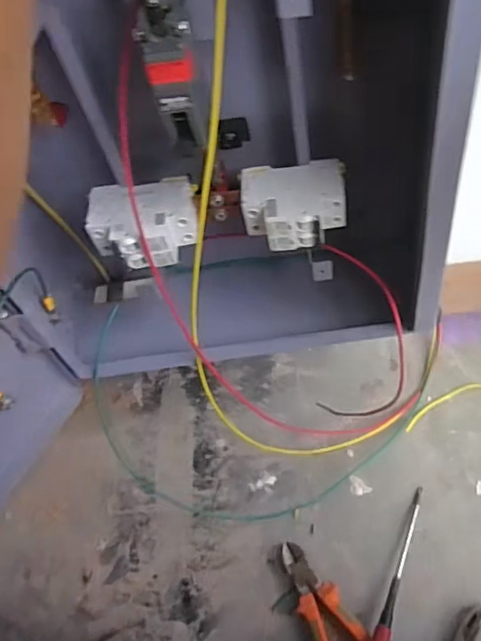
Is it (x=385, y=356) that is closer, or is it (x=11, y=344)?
(x=11, y=344)

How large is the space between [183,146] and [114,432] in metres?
0.47

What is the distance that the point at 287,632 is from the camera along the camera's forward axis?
0.64 m

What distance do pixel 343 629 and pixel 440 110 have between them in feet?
1.81

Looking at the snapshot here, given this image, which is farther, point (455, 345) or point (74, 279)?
point (455, 345)

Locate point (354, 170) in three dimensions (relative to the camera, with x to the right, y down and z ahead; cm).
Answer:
(11.3, -14.8, 53.3)

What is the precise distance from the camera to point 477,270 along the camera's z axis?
72.6 centimetres

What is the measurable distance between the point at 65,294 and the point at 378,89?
0.40m

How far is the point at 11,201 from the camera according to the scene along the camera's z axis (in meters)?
0.19

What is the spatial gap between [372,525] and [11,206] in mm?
608

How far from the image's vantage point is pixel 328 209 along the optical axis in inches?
17.99

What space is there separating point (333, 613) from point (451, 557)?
15.1 cm

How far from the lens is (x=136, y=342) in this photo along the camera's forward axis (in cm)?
59.1

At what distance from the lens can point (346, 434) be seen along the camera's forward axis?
2.342 feet

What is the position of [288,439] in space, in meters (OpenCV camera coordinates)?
(0.065, 0.147, 0.722)

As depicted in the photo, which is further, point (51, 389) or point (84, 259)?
point (84, 259)

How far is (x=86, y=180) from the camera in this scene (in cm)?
53.7

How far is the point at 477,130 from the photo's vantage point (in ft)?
1.95

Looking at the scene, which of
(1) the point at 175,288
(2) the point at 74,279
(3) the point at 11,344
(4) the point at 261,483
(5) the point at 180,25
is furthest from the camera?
(4) the point at 261,483

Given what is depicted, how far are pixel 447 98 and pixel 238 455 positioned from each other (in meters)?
0.53

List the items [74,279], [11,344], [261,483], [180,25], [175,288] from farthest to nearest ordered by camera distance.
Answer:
[261,483], [74,279], [175,288], [11,344], [180,25]

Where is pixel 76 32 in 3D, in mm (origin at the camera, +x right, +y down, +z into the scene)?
(-119, -214, 420)

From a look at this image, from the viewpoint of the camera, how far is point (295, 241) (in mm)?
468
